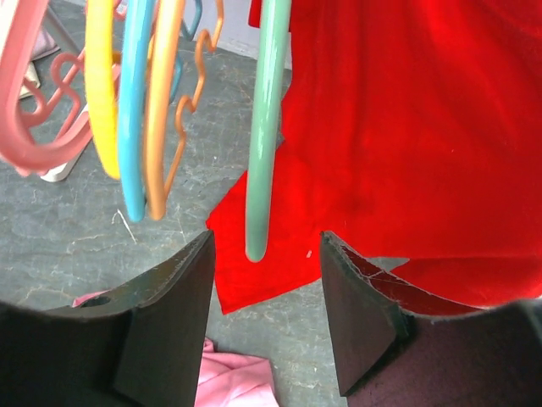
Q: what is distance of the surface at (349, 364) to the camera
(Unit: mm) Number only.
A: 95
Q: From this vantage point, how far off is the surface at (104, 37) in mm? Number only.
A: 144
Q: Give me the depth of the surface at (162, 62). (Unit: mm) Number only.
A: 154
Q: how much behind the surface at (499, 151) is the surface at (67, 228)
(Unit: mm) Number only.
A: 372
Q: Quick one: the surface at (132, 55) nearer the lens than the surface at (91, 192)?
A: Yes.
Q: Determine the distance from the surface at (162, 62) to the surface at (499, 151). (Unit: mm) Number only.
A: 178
